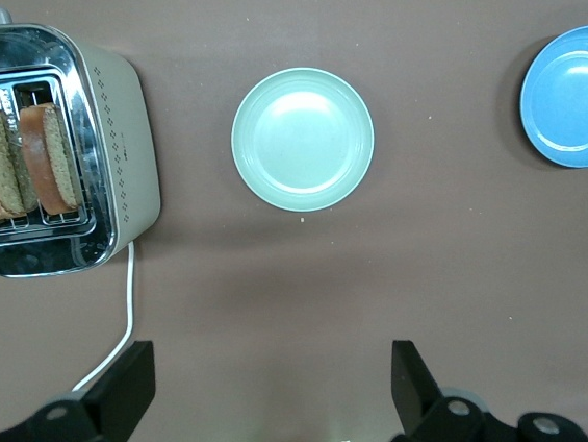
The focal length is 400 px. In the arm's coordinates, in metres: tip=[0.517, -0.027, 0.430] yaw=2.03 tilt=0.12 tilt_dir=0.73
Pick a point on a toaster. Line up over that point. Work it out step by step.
Toaster: at (20, 66)
Going straight down, the gripper lands at: (283, 179)
Offset right in the image: about -0.244 m
Offset up in the image: about 0.143 m
Image right, in the arm's axes = (cos(yaw), sin(yaw)) = (cos(2.03), sin(2.03)) = (-0.443, 0.896)
Image up, in the arm's axes = (-sin(yaw), cos(yaw)) = (-0.896, -0.443)
Move = offset right * image right + offset up * image up = -0.244 * (-0.443, 0.896) + 0.143 * (-0.896, -0.443) = (-0.020, -0.282) m
Goal = tip + move = (0.517, -0.027) + (-0.020, -0.282) = (0.497, -0.309) m
Distance to move = sqrt((-0.020)^2 + (-0.282)^2) = 0.283 m
Lined up already (within 0.02 m)? 0.283 >= 0.02, so no
